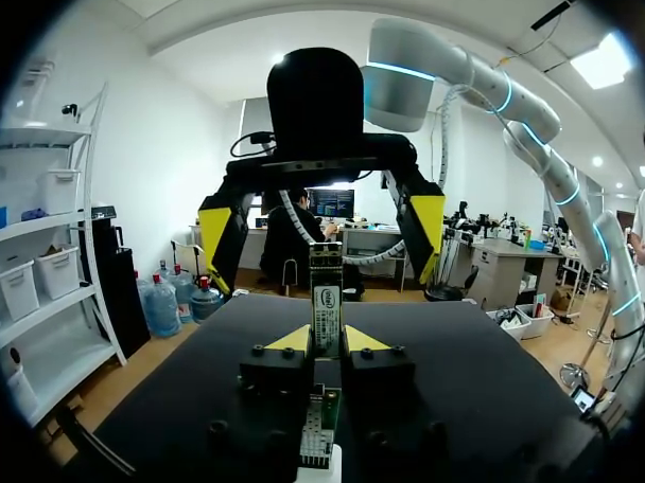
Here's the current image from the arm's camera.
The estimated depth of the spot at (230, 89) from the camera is 8ft.
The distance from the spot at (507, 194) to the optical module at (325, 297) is 12ft.
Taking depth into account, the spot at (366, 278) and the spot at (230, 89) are 11ft apart.
